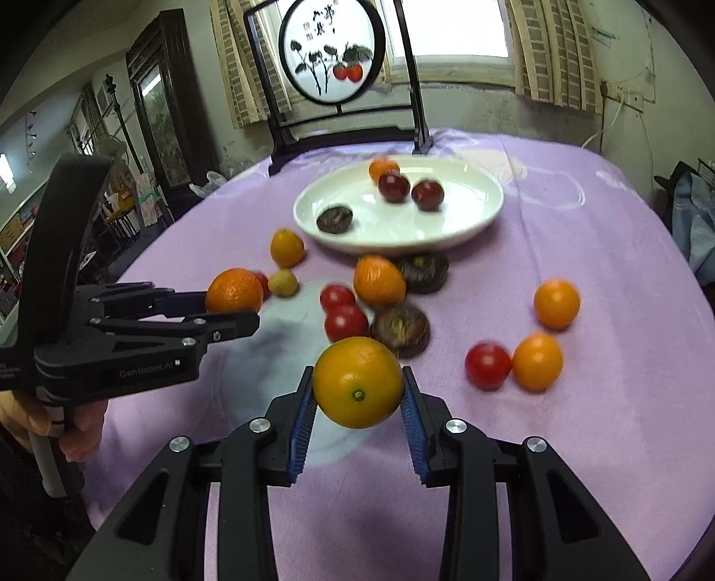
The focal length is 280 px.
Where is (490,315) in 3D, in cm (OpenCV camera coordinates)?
(10.4, 0.9, 20.1)

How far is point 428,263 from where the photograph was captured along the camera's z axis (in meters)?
0.226

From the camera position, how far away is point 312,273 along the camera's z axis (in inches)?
10.96

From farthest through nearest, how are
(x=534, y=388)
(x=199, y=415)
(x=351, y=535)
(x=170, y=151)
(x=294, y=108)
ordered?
(x=170, y=151), (x=294, y=108), (x=199, y=415), (x=534, y=388), (x=351, y=535)

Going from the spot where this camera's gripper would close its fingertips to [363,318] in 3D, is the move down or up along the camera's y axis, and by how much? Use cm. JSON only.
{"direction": "up", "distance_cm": 2.6}

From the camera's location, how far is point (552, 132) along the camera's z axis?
28.60 inches

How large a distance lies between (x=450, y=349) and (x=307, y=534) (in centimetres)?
15.6

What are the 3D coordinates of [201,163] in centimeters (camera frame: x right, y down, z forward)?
(-95.2, -85.2, 130.6)

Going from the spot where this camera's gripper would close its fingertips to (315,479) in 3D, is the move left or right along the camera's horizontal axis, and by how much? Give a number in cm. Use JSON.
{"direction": "left", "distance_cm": 2.7}

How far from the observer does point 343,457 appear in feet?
0.489

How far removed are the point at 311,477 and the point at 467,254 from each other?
0.235m

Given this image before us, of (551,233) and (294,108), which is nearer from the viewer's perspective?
(551,233)

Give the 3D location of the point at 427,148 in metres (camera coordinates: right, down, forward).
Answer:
(0.141, -0.319, 0.486)

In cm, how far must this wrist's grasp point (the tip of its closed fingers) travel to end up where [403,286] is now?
9.8

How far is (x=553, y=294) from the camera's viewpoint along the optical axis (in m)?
0.165

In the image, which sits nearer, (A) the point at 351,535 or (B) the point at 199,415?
(A) the point at 351,535

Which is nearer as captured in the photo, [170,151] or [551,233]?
[551,233]

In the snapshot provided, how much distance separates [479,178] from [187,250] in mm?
460

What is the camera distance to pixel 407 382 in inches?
4.13

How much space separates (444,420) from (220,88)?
179.9 centimetres

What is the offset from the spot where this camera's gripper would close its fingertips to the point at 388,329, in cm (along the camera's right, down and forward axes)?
(1.9, -1.9, 6.1)

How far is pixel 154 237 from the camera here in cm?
160.1

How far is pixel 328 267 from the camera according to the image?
279mm

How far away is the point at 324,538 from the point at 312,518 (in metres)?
0.015

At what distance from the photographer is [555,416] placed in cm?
13.2

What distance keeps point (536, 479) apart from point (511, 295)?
0.190 metres

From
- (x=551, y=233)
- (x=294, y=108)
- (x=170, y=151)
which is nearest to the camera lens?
(x=551, y=233)
